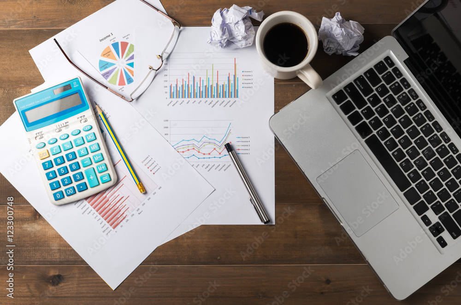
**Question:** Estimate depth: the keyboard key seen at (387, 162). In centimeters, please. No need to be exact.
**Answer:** approximately 47 centimeters

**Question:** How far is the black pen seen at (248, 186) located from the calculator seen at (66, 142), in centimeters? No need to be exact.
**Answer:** approximately 29 centimeters

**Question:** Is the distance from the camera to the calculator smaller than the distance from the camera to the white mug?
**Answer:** nope

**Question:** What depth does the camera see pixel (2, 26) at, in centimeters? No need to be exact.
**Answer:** approximately 54 centimeters

